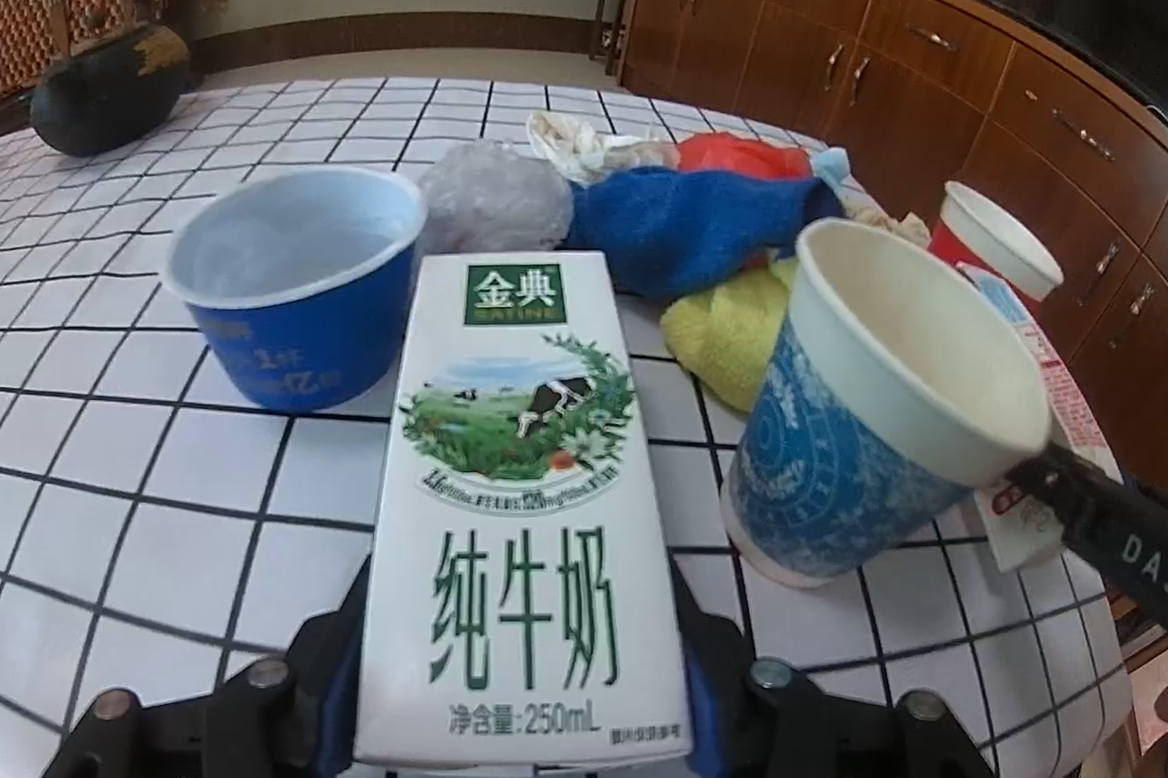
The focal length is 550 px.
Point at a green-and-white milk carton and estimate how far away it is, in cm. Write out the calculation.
Pixel: (522, 495)
Opposite edges: (378, 510), (659, 510)
Size in the image = 659 − 378 = 281 px
Physical size ≈ 5.1 cm
Distance from the camera = focal length × physical size / size in the image = 550 × 5.1 / 281 = 10.0 cm
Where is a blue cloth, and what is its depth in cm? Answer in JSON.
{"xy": [686, 226], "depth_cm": 17.2}
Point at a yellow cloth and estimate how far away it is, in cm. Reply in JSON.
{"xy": [723, 343], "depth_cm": 17.2}
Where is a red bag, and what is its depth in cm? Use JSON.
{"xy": [740, 157], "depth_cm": 22.0}
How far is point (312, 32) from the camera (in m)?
1.860
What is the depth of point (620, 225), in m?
0.191
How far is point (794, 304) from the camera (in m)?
0.108
